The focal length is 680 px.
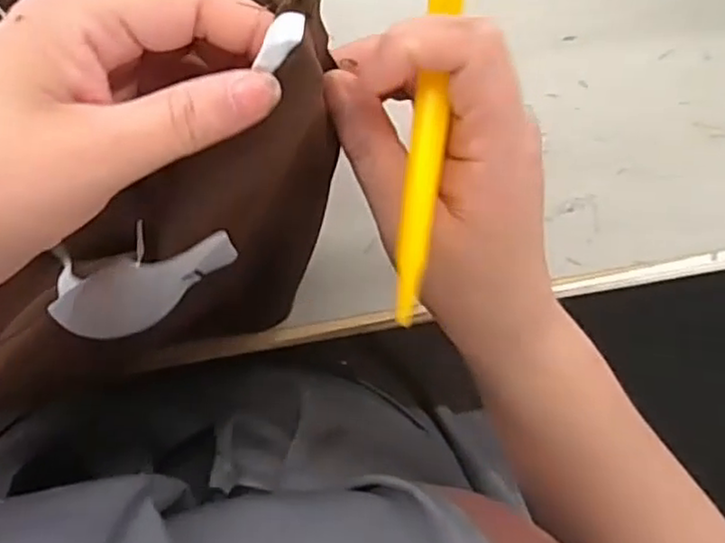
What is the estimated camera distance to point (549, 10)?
1.299ft

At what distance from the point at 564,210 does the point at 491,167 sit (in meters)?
0.181

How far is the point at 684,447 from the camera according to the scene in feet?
6.405

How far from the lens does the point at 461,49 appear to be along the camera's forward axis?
20.2cm

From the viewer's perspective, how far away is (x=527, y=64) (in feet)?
1.281

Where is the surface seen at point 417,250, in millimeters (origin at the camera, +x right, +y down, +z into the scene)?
(16, -8, 224)

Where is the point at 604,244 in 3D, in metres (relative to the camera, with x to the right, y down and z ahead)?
(0.131, -0.019, 0.395)

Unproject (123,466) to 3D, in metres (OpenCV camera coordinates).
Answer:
(-0.098, 0.076, 0.280)

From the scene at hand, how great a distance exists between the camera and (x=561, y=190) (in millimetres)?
392

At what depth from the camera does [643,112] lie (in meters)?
0.396

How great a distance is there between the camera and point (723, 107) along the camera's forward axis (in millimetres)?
410

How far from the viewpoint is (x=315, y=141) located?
229 mm

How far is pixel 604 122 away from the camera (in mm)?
393
